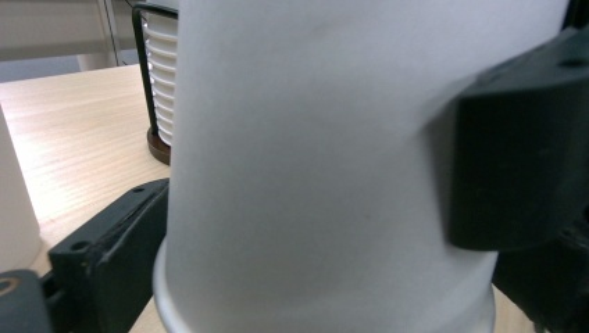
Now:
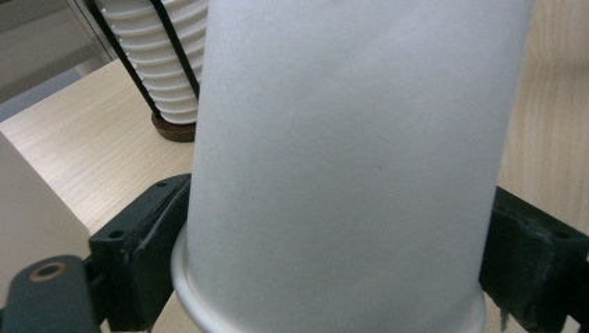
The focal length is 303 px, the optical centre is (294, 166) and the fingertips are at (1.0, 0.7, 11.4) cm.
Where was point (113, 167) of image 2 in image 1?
[90, 168]
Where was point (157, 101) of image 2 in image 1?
[160, 120]
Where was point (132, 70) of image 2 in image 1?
[148, 83]
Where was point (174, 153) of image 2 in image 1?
[159, 173]
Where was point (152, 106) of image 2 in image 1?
[153, 122]
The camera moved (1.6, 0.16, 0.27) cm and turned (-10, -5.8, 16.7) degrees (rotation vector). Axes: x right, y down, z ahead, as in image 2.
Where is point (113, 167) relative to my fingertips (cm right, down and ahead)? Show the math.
In image 1: (90, 168)
Lens distortion: small
With the camera's turn undone = (90, 168) rotated by (10, 5.8, -16.7) degrees = (133, 168)
Disparity in x = 133 - 113 = 20 px
Pixels from centre = 133 - 294 = -161 px
Depth = (focal length × move right - pixels from centre × move ahead) / disparity = (303 × 1.6 - (-161) × 0.27) / 20 = (484.8 - (-43.47)) / 20 = 528.27 / 20 = 26.4 cm
Right of the camera ≈ -16.0 cm
Down from the camera ≈ 0.0 cm
From the fingertips = (right, down, depth) - fingertips = (-16.0, 0.0, 26.4) - (1.0, 0.7, 11.4) = (-17.0, -0.7, 15.0) cm
Between the fingers? no
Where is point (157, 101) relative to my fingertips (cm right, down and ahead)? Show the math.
In image 1: (160, 120)
Lens distortion: small
With the camera's turn undone = (160, 120) rotated by (10, 5.8, -16.7) degrees = (176, 104)
Disparity in x = 176 - 157 = 19 px
Pixels from centre = 176 - 294 = -118 px
Depth = (focal length × move right - pixels from centre × move ahead) / disparity = (303 × 1.6 - (-118) × 0.27) / 19 = (484.8 - (-31.86)) / 19 = 516.66 / 19 = 27.2 cm
Right of the camera = (x - centre x) × depth / focal length = (157 - 294) × 27.2 / 303 = -12.3 cm
Down from the camera = (y - centre y) × depth / focal length = (101 - 166) × 27.2 / 303 = -5.8 cm
From the fingertips = (right, down, depth) - fingertips = (-12.3, -5.8, 27.2) - (1.0, 0.7, 11.4) = (-13.3, -6.5, 15.8) cm
Between the fingers? no
